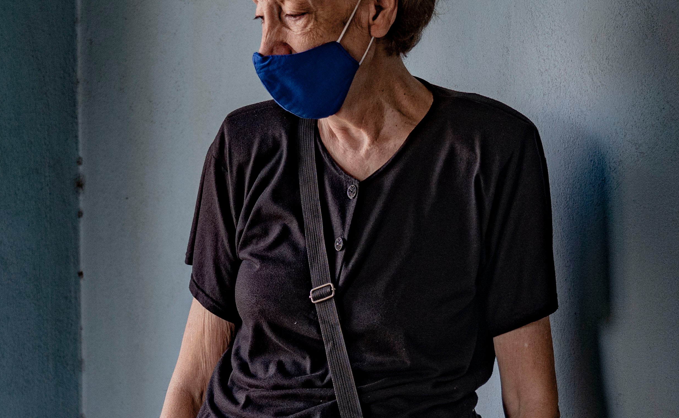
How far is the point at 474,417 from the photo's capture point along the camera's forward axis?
5.09 ft

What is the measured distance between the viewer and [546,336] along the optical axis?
1.49 metres

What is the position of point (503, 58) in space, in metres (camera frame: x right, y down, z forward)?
(0.27, -0.25, 1.87)

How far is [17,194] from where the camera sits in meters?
2.86

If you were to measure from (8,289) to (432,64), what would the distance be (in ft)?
4.64

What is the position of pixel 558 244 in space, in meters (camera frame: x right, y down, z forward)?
(0.35, 0.06, 1.78)

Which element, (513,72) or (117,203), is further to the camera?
(117,203)

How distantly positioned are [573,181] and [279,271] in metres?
0.53

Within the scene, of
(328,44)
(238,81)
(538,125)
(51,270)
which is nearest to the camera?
(328,44)

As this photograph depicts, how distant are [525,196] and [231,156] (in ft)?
1.44

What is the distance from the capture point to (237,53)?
2.46m

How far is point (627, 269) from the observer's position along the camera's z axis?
165 cm

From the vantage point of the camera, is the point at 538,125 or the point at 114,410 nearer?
the point at 538,125

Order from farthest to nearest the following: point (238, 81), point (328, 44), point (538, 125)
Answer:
point (238, 81)
point (538, 125)
point (328, 44)

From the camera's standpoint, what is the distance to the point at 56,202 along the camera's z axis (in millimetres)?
2925

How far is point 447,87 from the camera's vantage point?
6.50ft

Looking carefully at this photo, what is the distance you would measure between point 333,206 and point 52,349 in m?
1.65

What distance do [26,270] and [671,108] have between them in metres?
1.87

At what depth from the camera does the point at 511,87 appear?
73.0 inches

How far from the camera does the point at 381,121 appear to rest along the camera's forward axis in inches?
60.8

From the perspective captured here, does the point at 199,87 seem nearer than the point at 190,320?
No

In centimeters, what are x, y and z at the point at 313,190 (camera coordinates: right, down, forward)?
(-4, -2, 151)

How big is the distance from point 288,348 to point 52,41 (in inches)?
67.8
